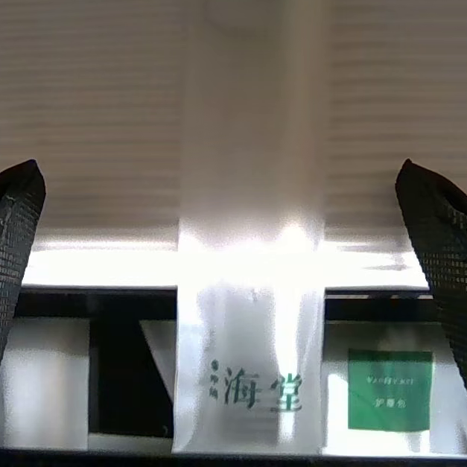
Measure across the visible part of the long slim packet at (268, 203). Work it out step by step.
Real size ≈ 3.6 cm
Opposite edges: (180, 202), (323, 205)
Size in pixels = sqrt((323 - 180)^2 + (205 - 202)^2) = 143 px
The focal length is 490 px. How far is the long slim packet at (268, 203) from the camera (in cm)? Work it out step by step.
Depth = focal length * real size / size in pixels = 490 * 3.6 / 143 = 12.3 cm
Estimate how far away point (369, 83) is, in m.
0.129
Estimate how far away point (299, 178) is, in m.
0.122
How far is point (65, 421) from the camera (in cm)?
17.2
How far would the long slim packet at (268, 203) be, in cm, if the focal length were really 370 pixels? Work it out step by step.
Depth = focal length * real size / size in pixels = 370 * 3.6 / 143 = 9.3 cm
